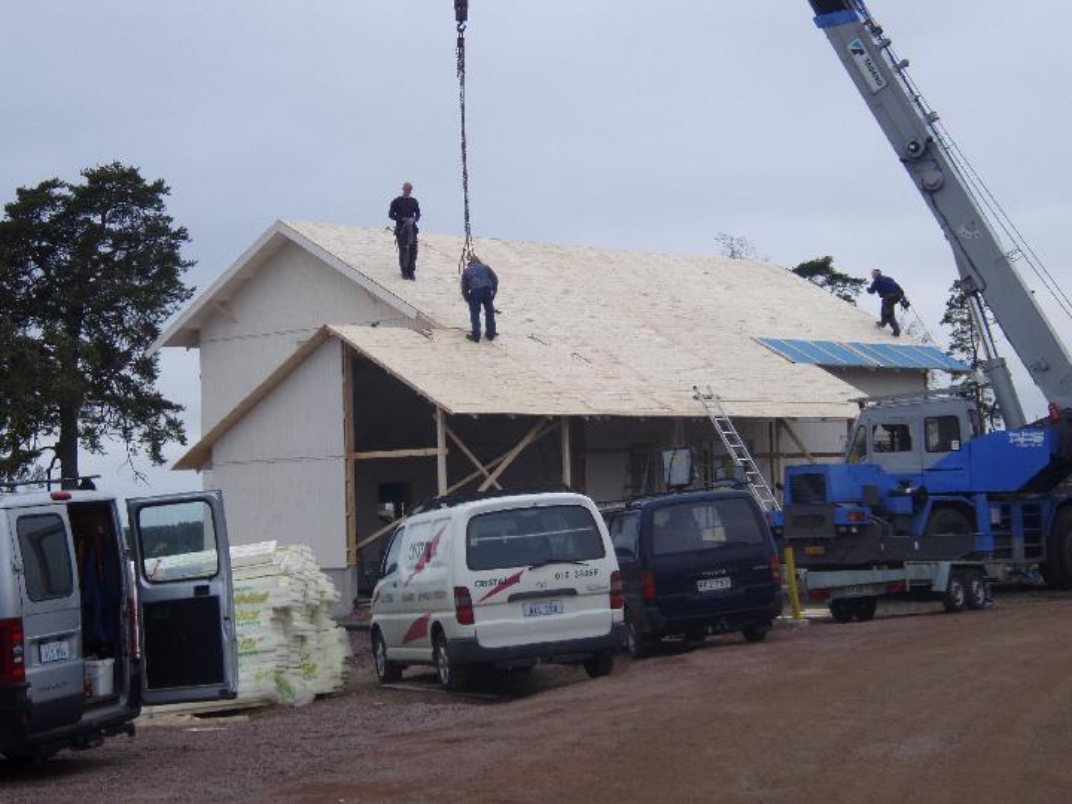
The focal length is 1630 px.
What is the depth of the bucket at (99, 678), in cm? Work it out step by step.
Edges: (99, 658), (99, 699)
Physical size ≈ 31.0 cm
Apparent size = 699 − 658 = 41 px
Distance = focal length × physical size / apparent size = 1630 × 31.0 / 41 = 1232.4 cm
